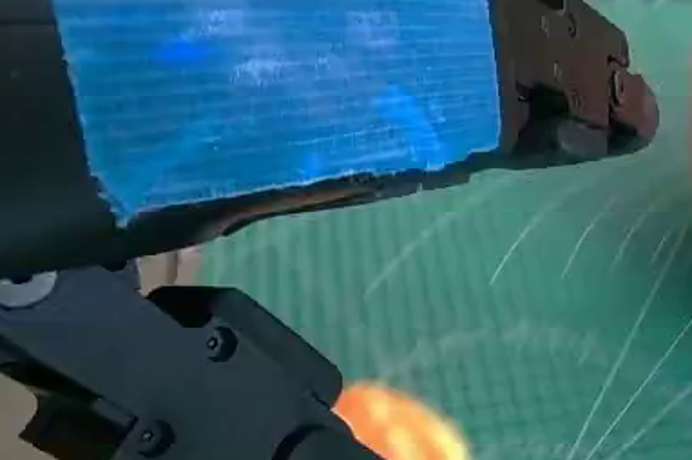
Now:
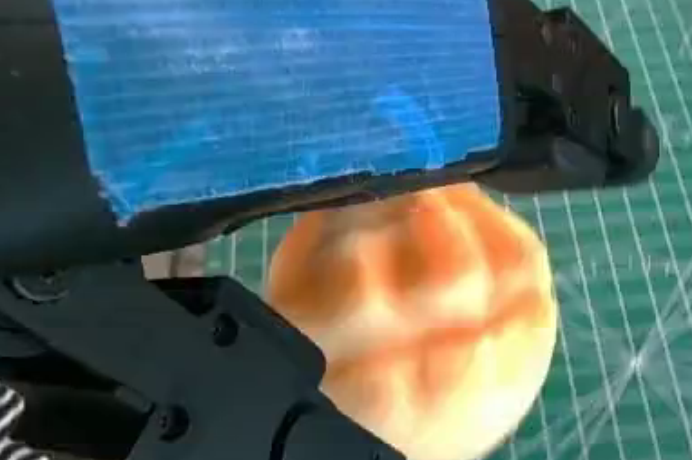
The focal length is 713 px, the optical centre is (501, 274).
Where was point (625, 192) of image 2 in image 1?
[518, 393]
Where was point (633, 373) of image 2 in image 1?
out of view
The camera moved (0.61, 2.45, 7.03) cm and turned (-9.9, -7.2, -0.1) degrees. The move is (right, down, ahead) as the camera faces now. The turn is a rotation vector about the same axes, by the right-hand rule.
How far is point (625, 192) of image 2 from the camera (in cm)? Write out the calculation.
Match in image 1: (518, 393)
Lens distortion: small
With the camera's turn undone = (518, 393) rotated by (9.9, 7.2, 0.1) degrees = (608, 269)
Disparity in y = 269 − 192 = 77 px
Pixels from centre = 269 − 274 = -5 px
Depth = (focal length × move down − pixels from centre × move ahead) / disparity = (713 × 2.45 − (-5) × 7.03) / 77 = (1746.85 − (-35.15)) / 77 = 1782 / 77 = 23.1 cm
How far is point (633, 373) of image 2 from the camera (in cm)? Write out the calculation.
Match in image 1: out of view, so can't triangulate
Depth ≈ 20.1 cm
